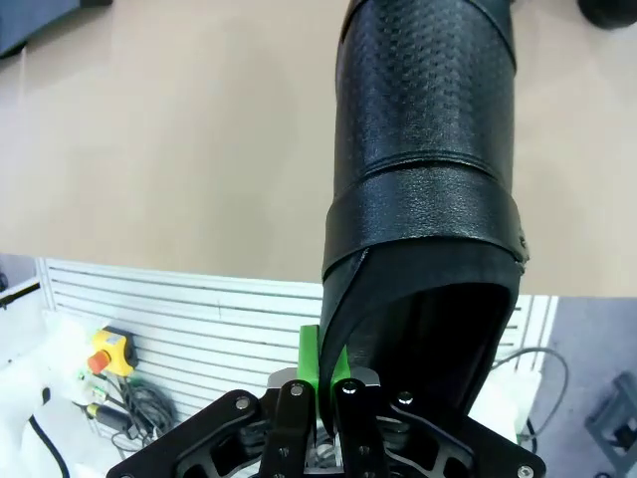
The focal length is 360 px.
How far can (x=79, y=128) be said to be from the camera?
39.6 centimetres

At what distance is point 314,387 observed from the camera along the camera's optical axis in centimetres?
10.5

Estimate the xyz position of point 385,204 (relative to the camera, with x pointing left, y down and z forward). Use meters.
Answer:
(-0.018, -0.012, 0.100)

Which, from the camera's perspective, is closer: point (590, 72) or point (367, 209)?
point (367, 209)

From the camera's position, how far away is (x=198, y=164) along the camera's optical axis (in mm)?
372

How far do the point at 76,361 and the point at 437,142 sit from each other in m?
0.803

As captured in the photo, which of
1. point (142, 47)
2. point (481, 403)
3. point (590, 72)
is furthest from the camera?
point (481, 403)

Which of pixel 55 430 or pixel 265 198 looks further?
pixel 55 430

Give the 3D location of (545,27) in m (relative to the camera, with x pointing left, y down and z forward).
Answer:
(-0.219, -0.212, 0.255)

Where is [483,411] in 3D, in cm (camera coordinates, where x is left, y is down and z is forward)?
(-23.5, 23.9, 44.6)

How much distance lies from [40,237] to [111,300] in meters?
0.215

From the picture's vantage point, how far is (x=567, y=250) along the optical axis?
311mm

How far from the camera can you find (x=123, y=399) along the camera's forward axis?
0.667 m

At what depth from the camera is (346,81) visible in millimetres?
123

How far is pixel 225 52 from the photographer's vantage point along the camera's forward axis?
331mm

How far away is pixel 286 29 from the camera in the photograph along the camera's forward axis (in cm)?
31.2

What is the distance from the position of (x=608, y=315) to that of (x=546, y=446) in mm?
729

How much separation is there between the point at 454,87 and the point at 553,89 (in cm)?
26.5

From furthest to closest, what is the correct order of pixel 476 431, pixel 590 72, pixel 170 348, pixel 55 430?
pixel 55 430
pixel 170 348
pixel 590 72
pixel 476 431

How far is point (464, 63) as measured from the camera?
106 mm

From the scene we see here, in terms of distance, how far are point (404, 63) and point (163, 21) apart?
0.363 metres

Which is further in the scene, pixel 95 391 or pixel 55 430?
pixel 55 430

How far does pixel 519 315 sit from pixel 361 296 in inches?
18.81
